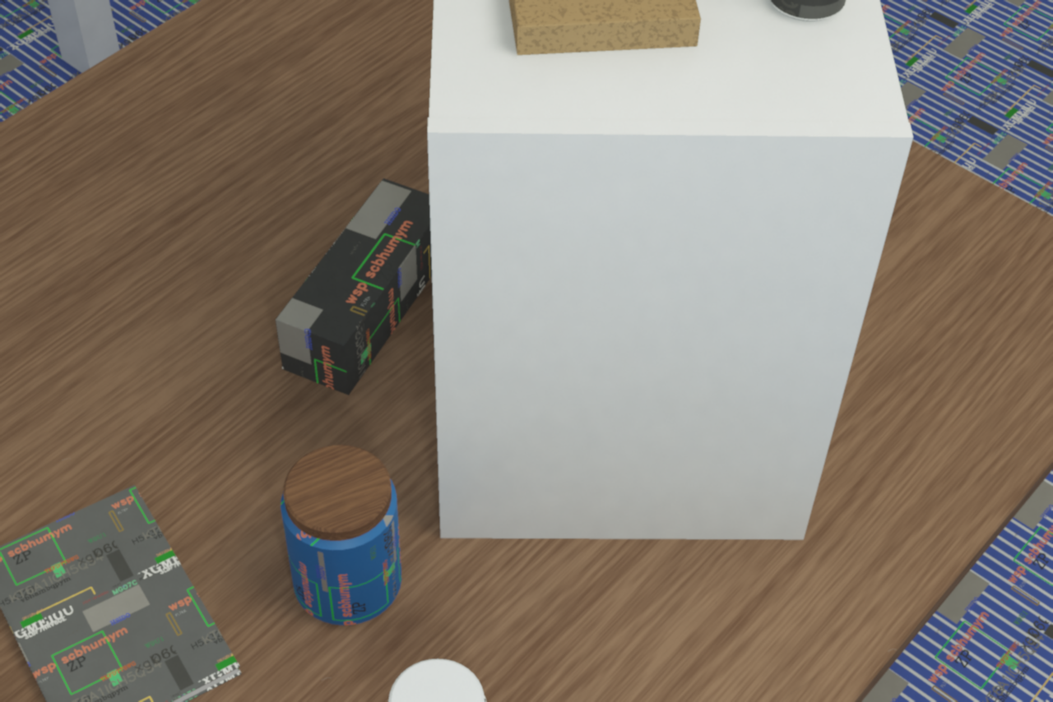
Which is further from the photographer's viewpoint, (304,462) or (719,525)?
(719,525)

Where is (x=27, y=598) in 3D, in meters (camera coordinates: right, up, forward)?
(-0.398, -0.197, 1.310)

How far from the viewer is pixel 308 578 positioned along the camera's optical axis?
1268mm

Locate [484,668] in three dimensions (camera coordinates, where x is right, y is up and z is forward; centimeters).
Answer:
(-3.3, -25.0, 129.2)

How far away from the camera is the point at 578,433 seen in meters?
1.262

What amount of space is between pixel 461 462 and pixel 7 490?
0.403 m

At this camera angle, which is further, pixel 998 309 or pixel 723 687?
pixel 998 309

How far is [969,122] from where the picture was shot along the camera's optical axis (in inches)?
108.17

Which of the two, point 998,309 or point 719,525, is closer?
point 719,525

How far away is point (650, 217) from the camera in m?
1.082

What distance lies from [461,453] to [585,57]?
13.88 inches

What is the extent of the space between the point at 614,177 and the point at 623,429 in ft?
0.876

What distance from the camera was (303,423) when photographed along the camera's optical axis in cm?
144.4

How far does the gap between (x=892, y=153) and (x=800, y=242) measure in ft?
0.309

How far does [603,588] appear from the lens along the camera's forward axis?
1342 mm

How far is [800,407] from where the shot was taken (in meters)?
1.239

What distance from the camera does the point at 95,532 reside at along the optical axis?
4.435ft

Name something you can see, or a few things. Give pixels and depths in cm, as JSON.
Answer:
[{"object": "jar", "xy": [342, 534], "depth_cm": 121.6}]
